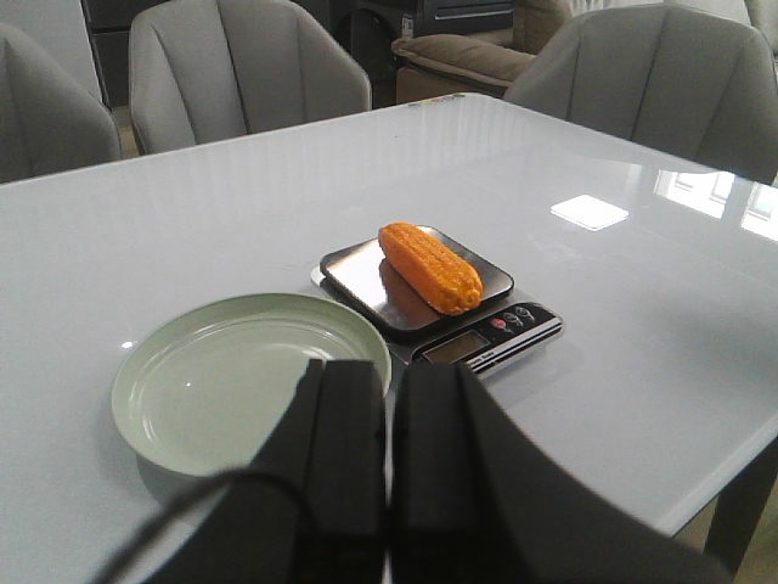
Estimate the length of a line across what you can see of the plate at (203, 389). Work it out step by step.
True size ≈ 19.4 cm
Opposite edges: (123, 436), (358, 315)
Size in pixels = √((358 - 123)² + (436 - 315)²) = 264 px
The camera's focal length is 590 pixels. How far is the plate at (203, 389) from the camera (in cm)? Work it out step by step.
Distance from the camera = focal length · true size / size in pixels = 590 · 19.4 / 264 = 43.4 cm
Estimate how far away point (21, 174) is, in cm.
100.3
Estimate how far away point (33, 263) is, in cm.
62.0
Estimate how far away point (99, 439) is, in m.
0.417
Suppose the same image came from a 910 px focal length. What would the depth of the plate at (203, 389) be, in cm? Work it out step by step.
Distance from the camera = focal length · true size / size in pixels = 910 · 19.4 / 264 = 66.9 cm
